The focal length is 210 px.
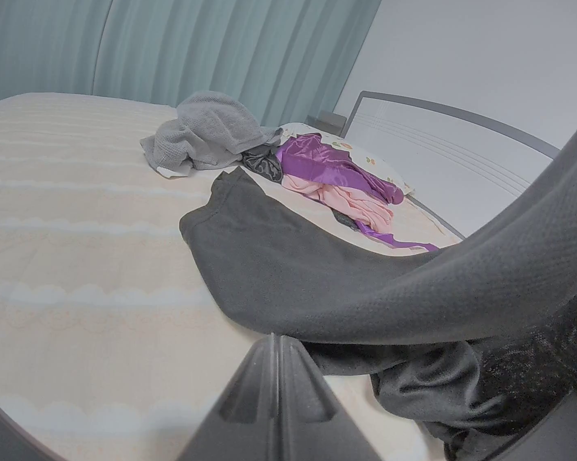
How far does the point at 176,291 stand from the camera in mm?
135

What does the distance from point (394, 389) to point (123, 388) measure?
0.156m

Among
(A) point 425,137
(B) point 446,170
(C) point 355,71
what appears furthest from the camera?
(C) point 355,71

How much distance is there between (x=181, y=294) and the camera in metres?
0.135

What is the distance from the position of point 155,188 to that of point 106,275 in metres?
0.143

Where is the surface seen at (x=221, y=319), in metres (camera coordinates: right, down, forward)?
(-0.045, 0.060, 0.132)

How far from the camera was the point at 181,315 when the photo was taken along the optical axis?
122 millimetres

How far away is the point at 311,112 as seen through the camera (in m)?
1.527

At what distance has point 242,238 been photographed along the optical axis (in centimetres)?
18.6

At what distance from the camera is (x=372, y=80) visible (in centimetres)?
114.2

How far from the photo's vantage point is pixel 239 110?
37.2 cm

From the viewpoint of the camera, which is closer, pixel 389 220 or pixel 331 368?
pixel 331 368

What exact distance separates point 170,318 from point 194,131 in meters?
0.278

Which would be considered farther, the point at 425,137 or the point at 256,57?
the point at 256,57

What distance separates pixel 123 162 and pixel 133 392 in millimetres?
303

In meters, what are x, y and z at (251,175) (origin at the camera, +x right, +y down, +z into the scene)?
(-0.071, -0.106, 0.392)

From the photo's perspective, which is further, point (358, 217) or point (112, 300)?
point (358, 217)

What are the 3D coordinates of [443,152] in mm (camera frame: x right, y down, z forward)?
(627, -315, 713)

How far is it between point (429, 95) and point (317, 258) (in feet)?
3.583

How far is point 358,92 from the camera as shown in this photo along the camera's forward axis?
1247 mm

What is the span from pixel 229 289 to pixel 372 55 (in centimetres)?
170.0

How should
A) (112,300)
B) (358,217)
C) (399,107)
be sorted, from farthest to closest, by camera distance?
(399,107)
(358,217)
(112,300)

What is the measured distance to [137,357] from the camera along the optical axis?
8.9 cm
